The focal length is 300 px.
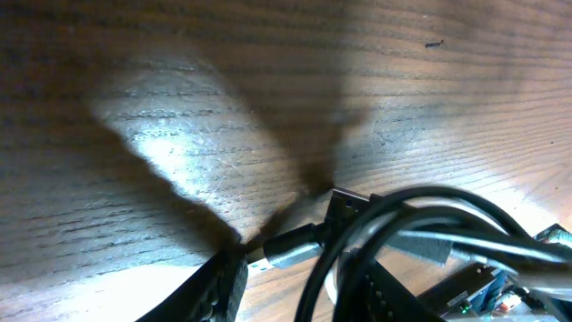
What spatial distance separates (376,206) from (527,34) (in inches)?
3.30

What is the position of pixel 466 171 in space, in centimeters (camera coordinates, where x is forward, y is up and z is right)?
(16.0, -0.6, 9.9)

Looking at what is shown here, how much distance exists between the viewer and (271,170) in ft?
0.267

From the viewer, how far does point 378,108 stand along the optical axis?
0.087 metres

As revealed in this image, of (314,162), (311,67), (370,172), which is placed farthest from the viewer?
(370,172)

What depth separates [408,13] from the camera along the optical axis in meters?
0.069

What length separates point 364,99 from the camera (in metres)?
0.081

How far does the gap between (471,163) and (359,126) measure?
0.340ft

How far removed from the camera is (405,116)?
9.7cm

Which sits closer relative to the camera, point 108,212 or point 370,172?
point 108,212

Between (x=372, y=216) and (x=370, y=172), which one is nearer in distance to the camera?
(x=372, y=216)

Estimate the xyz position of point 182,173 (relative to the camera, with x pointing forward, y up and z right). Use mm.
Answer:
(67, -3, -23)

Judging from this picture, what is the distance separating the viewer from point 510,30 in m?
0.095

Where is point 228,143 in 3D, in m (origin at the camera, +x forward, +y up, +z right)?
(0.068, 0.004, -0.013)

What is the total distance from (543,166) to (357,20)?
28.1 cm

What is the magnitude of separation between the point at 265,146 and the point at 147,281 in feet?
0.175

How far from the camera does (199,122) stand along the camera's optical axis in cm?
6.1

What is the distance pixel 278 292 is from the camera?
133 mm

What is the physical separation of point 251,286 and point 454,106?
103 millimetres

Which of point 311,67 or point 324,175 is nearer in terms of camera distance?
point 311,67

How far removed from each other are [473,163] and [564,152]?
0.582 ft

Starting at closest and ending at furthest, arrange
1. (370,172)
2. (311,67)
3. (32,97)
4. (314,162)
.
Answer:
(32,97) → (311,67) → (314,162) → (370,172)

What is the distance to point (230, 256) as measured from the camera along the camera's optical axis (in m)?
0.095
